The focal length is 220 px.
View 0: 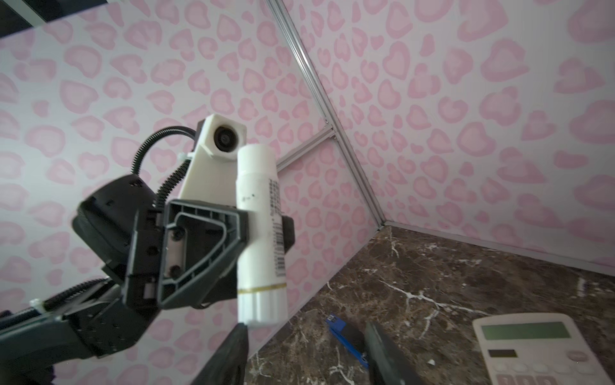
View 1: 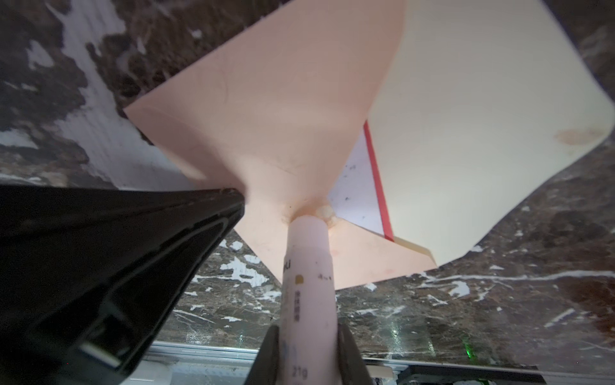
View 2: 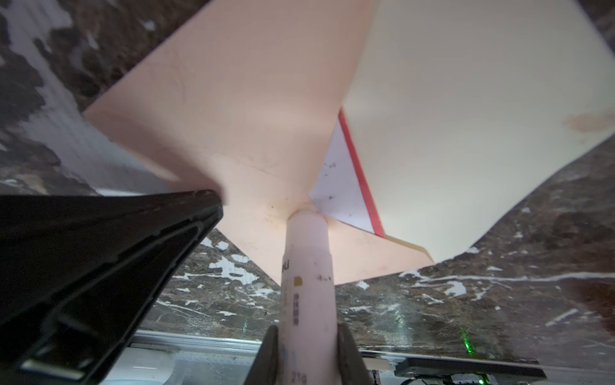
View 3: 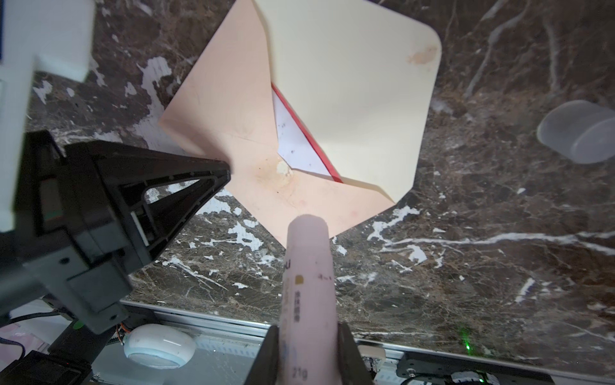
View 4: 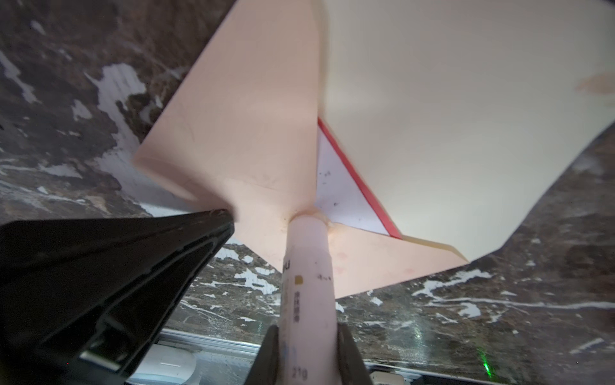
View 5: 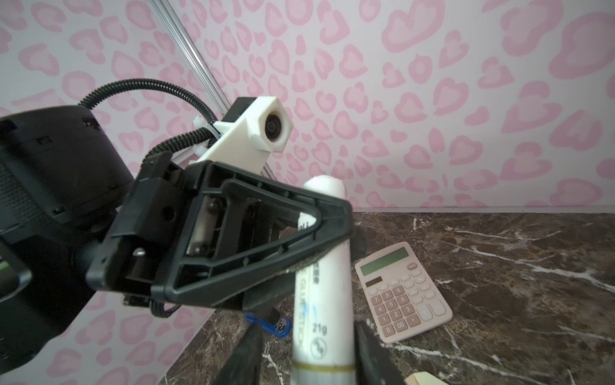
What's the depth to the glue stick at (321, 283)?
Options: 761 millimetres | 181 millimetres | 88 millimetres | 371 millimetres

88 millimetres

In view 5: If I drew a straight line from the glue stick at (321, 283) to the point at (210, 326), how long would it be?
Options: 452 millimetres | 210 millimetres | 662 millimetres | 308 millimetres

662 millimetres

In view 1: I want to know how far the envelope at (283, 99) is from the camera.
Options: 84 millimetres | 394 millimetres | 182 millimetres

84 millimetres

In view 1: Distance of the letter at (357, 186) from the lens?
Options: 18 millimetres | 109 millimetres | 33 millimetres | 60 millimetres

109 millimetres

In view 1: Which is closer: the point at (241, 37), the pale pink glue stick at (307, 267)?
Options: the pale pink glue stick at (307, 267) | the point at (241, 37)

the point at (241, 37)

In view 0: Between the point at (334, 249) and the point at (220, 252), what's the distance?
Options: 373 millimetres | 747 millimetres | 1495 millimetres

747 millimetres

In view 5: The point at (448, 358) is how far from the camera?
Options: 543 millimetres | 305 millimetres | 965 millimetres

305 millimetres

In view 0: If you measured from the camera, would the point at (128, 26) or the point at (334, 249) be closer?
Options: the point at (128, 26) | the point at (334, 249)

the point at (128, 26)

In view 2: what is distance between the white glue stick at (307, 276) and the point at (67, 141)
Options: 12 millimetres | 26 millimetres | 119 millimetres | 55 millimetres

119 millimetres

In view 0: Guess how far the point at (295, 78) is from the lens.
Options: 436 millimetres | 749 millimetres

749 millimetres

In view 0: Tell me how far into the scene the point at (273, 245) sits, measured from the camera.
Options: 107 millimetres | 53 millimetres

107 millimetres

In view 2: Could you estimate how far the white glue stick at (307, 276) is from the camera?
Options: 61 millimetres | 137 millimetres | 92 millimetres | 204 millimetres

92 millimetres

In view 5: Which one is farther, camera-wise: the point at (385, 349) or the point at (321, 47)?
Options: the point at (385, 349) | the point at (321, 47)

the point at (321, 47)

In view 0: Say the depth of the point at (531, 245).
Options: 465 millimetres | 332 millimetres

465 millimetres

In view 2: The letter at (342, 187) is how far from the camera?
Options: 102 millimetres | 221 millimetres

102 millimetres

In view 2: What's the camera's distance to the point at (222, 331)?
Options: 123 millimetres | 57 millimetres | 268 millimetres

268 millimetres

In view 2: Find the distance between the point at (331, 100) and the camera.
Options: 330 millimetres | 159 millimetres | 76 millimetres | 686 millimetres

76 millimetres

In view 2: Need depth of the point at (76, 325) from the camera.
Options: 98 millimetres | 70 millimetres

70 millimetres

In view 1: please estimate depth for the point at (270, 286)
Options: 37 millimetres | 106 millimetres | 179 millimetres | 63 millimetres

179 millimetres

